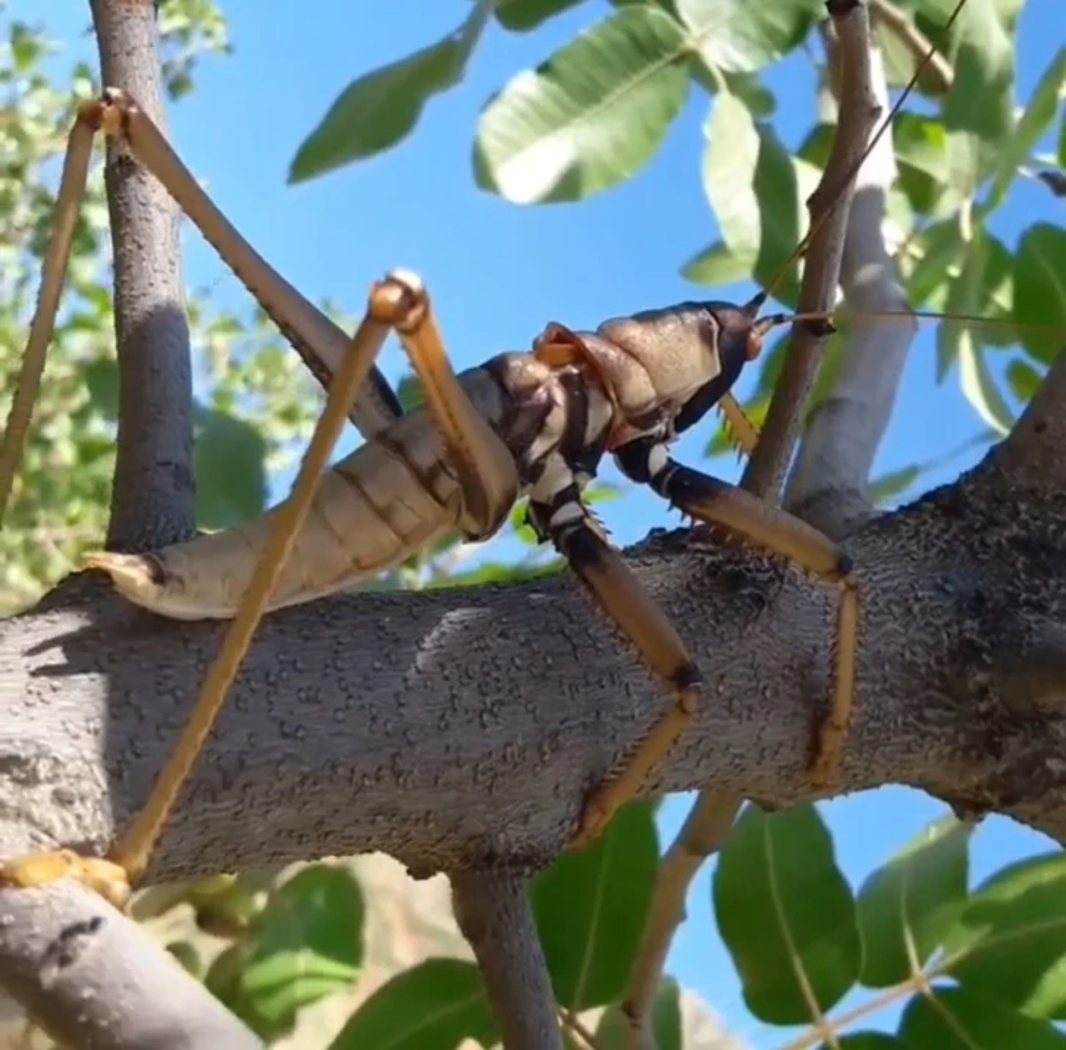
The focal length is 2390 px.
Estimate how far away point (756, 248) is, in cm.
43.5
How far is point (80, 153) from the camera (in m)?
0.35
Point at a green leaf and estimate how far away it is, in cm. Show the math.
Pixel: (787, 914)
Endpoints: (770, 817), (805, 1019)
Span in the image = √((805 − 770)² + (1019 − 817)²) = 205 px
Actual span ≈ 3.4 cm
Distance = focal length × actual span ÷ span in the image = 2390 × 3.4 ÷ 205 = 39.6 cm
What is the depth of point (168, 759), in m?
0.28
